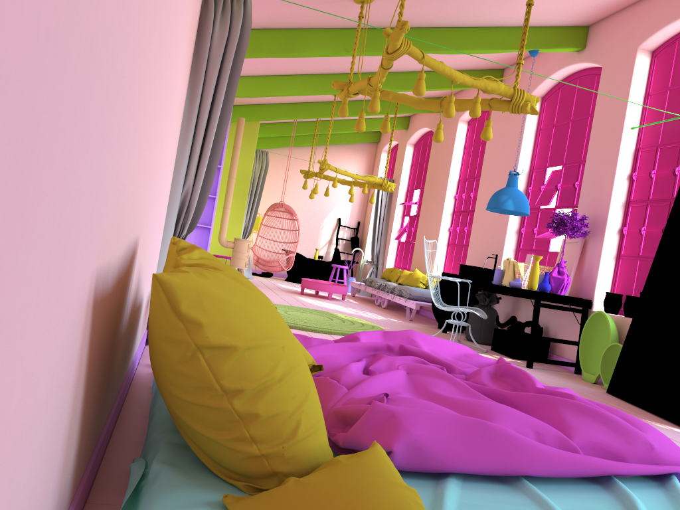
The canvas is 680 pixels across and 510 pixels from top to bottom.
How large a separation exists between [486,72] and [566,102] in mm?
1708

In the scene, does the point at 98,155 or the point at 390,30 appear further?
the point at 390,30

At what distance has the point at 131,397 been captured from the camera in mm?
2893

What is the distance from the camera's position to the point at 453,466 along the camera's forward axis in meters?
1.81

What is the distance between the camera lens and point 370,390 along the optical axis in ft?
7.27

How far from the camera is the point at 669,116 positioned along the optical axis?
19.8ft

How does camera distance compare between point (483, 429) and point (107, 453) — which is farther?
point (107, 453)

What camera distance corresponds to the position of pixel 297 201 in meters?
14.8

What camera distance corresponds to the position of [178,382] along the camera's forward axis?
4.81 ft

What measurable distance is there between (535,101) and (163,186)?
3.26m

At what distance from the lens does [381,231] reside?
13.4 m

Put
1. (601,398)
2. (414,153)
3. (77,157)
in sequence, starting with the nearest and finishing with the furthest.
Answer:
(77,157) < (601,398) < (414,153)

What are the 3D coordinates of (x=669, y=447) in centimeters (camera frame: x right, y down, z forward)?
(129, 73, 230)

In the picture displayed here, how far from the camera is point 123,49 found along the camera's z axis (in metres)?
1.19

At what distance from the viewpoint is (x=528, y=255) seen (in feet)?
26.6

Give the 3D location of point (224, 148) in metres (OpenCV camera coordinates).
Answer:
(-1.77, -1.73, 9.01)

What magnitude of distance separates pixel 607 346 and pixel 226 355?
5.51 meters

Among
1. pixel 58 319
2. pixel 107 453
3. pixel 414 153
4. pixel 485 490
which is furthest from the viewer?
pixel 414 153

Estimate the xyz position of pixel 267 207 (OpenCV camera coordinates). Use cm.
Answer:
(-181, -135, 1465)

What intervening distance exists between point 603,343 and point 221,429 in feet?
18.0

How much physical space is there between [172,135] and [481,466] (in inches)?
101

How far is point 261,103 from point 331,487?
31.3ft

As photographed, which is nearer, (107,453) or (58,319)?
(58,319)
